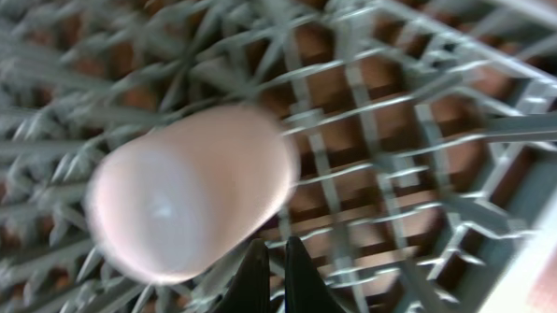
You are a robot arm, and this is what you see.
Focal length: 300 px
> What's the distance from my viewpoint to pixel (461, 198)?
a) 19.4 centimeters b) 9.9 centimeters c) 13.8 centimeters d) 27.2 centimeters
a) 19.4 centimeters
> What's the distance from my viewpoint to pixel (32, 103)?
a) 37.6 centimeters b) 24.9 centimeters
b) 24.9 centimeters
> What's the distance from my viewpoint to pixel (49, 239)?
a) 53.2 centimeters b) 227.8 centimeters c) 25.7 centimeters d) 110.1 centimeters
c) 25.7 centimeters
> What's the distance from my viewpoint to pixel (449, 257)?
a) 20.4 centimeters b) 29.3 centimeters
a) 20.4 centimeters
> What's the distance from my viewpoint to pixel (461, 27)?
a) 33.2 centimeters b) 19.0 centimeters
b) 19.0 centimeters
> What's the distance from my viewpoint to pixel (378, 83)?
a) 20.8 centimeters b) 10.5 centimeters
a) 20.8 centimeters
